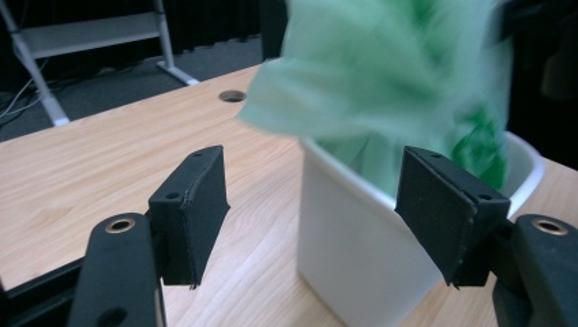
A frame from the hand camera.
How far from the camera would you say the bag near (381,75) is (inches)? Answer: 6.0 inches
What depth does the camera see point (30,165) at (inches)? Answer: 14.5 inches
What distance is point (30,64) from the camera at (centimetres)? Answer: 154.8 centimetres
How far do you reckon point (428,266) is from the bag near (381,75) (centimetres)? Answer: 10.8 centimetres
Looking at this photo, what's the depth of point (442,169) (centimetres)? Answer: 8.5 centimetres
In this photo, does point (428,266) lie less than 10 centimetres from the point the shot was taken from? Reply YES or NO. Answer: NO
